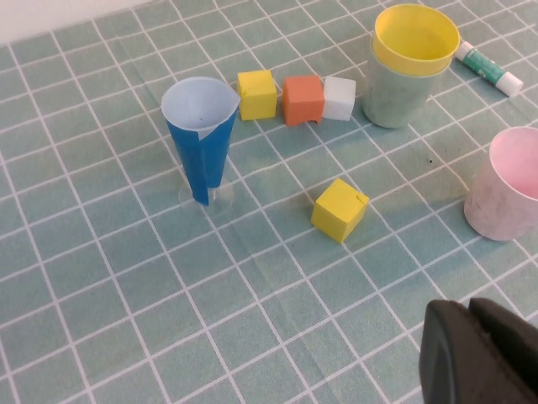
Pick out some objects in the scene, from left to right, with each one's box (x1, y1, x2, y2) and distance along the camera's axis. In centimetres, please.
blue paper cone: [161, 77, 240, 206], 39.8 cm
clear plastic stand: [178, 179, 234, 217], 48.8 cm
yellow cube: [237, 70, 277, 120], 51.0 cm
orange cube: [282, 75, 324, 126], 50.9 cm
yellow cube: [311, 178, 370, 242], 44.3 cm
white cube: [322, 77, 356, 121], 52.4 cm
green cup: [361, 46, 448, 129], 50.3 cm
yellow cup: [372, 4, 460, 76], 50.8 cm
green and white tube: [455, 42, 523, 97], 58.1 cm
pink cup: [464, 127, 538, 241], 42.5 cm

